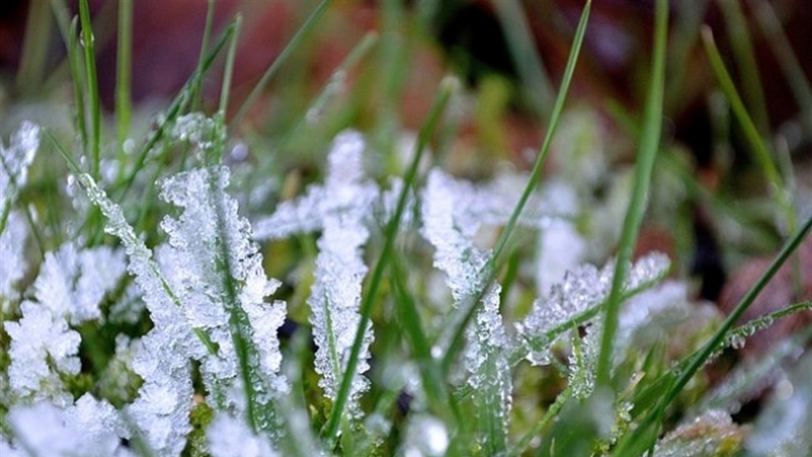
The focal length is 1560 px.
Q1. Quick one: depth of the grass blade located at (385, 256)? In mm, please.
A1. 215

